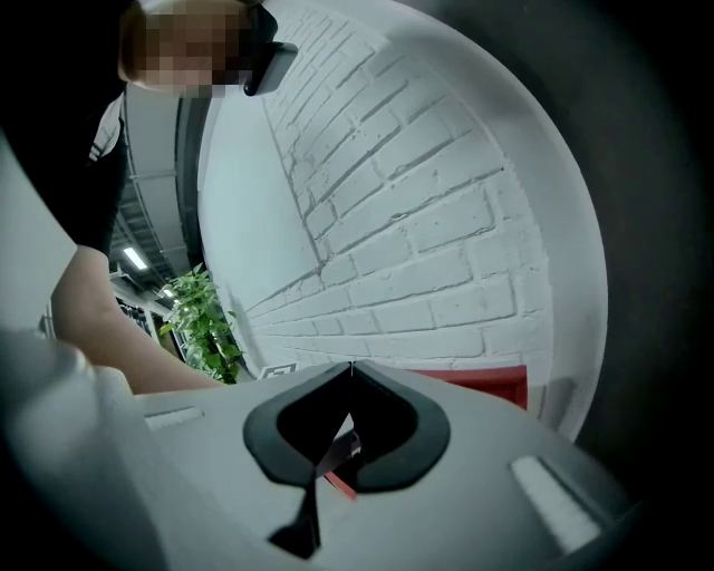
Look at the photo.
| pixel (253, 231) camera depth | 53.1 centimetres |
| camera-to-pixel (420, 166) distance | 17.0 centimetres |
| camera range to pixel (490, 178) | 12.6 centimetres |
